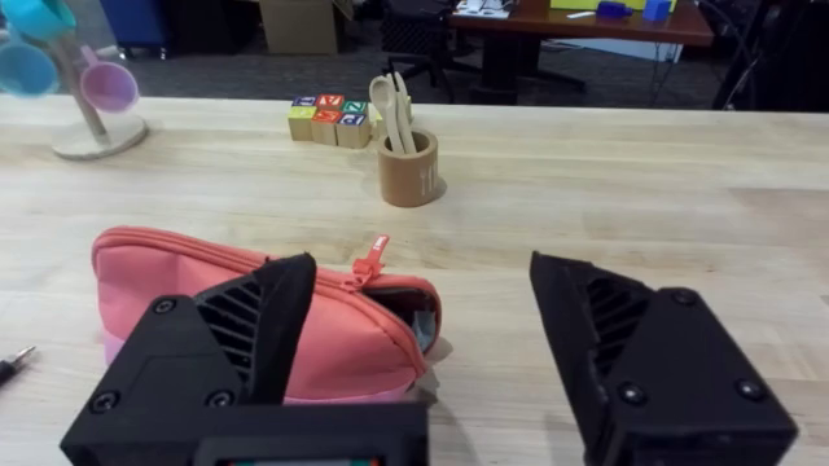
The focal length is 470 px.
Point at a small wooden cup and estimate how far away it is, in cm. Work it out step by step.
Pixel: (409, 180)
Endpoints: (380, 170), (436, 166)
Size in the image = sqrt((436 - 380)**2 + (170 - 166)**2) = 56 px
Real size ~ 5.4 cm
Distance = focal length * real size / size in the image = 470 * 5.4 / 56 = 45.3 cm
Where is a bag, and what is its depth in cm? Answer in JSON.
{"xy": [372, 322], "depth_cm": 25.5}
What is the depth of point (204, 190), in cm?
49.1
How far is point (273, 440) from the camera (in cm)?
9.2
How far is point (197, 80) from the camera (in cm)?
286.3
